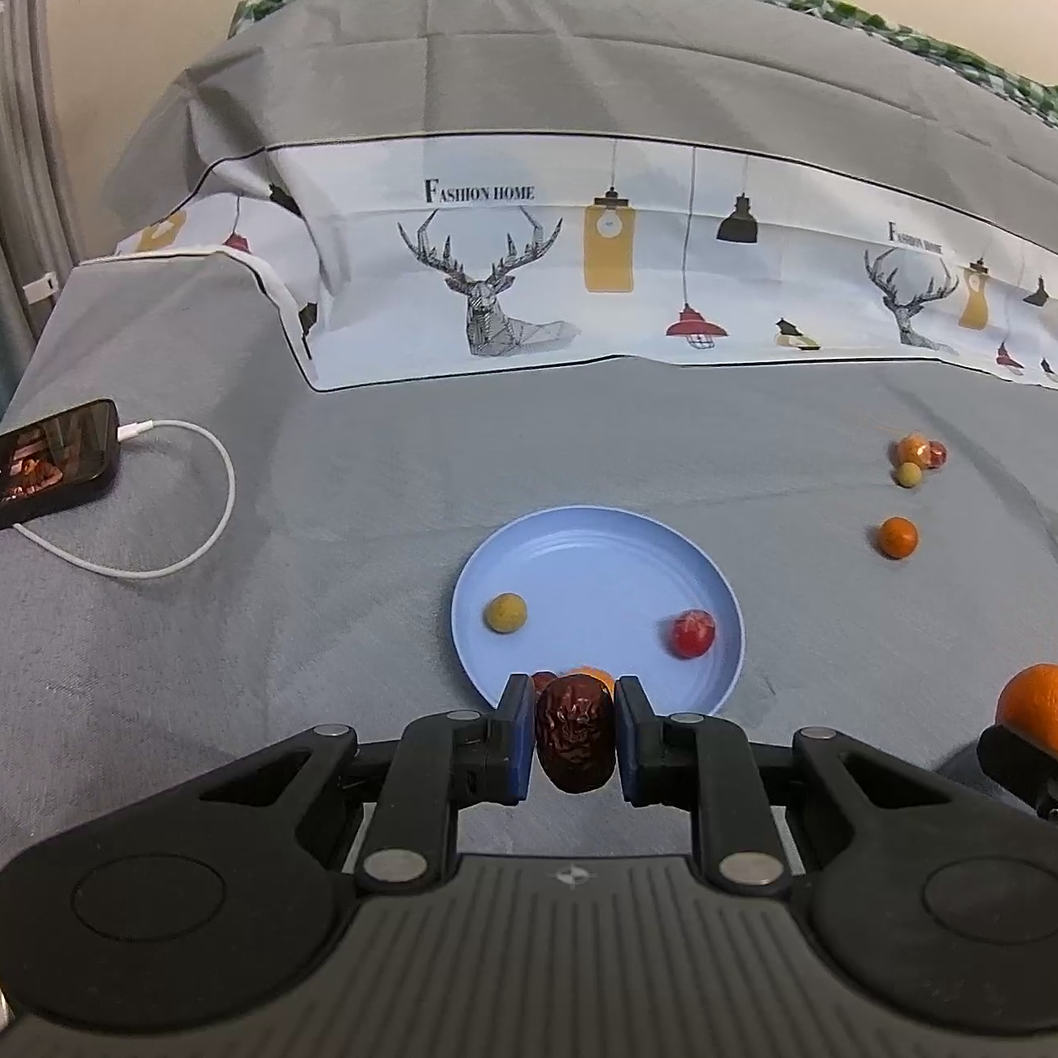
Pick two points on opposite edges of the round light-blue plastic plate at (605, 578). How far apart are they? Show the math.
Real size ~ 19.9 cm
Edge pixels: (452, 600), (740, 616)
Apparent size = sqrt((740 - 452)**2 + (616 - 600)**2) = 288 px
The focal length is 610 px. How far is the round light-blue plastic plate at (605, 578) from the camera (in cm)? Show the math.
Depth = focal length * real size / apparent size = 610 * 19.9 / 288 = 42.1 cm
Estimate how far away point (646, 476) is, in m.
0.53
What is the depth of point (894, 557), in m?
0.50
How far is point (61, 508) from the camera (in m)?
0.23
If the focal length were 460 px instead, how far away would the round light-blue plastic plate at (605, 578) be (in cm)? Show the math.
Depth = focal length * real size / apparent size = 460 * 19.9 / 288 = 31.8 cm
